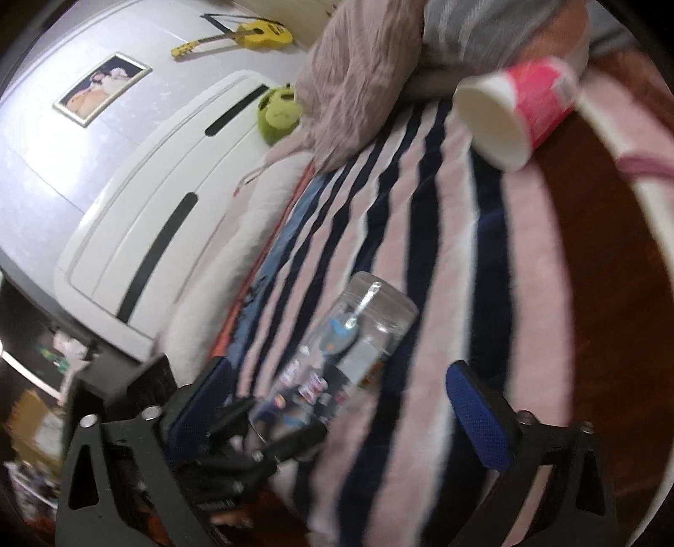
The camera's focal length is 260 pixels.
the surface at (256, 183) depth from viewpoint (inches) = 25.8
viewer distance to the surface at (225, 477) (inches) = 5.3
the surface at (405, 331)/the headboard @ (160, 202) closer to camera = surface at (405, 331)
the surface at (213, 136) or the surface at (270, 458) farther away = surface at (213, 136)
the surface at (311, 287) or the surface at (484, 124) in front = surface at (484, 124)
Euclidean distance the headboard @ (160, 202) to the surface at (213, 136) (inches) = 15.0
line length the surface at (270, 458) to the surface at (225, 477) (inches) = 1.7
